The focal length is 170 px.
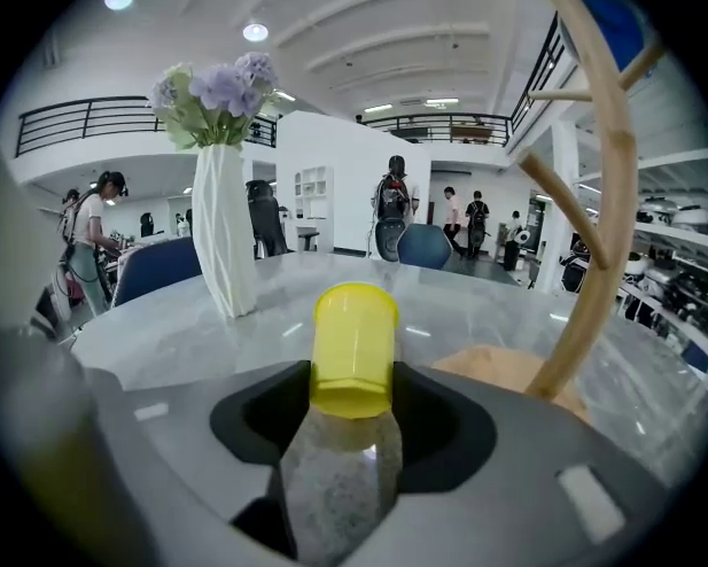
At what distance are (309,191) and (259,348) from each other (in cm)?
421.5

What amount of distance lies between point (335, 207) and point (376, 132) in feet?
5.753

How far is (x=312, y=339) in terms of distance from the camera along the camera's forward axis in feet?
0.588

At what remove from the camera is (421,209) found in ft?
9.244

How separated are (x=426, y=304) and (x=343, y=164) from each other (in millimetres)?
3851

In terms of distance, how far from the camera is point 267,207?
121.8 cm

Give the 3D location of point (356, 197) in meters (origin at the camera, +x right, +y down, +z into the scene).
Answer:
(0.048, -1.753, 3.334)

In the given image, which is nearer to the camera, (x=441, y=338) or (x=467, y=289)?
(x=441, y=338)

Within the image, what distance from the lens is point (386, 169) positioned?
2.859 metres

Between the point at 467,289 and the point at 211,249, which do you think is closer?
the point at 211,249

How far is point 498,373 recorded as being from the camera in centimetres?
11.5

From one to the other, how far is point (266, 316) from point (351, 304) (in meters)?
0.156

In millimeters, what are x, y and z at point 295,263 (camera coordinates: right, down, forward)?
(-157, -54, 450)

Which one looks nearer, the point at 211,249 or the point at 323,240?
the point at 211,249

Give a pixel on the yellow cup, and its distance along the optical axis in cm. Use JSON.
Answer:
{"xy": [352, 347], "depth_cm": 9.7}

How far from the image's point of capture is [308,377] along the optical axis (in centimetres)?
9.0

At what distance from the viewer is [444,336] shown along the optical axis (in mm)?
185

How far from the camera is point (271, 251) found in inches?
58.05
